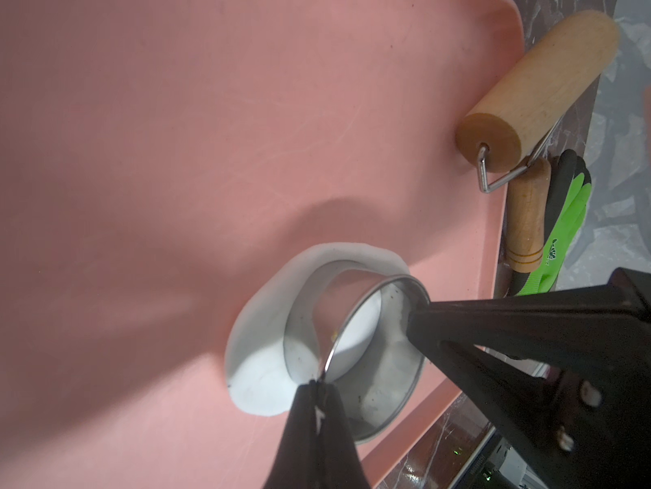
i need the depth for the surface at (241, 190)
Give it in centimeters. 9.7
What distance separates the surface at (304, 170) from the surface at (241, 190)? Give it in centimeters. 2.8
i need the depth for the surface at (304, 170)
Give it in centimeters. 11.2
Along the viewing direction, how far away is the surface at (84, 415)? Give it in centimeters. 8.1
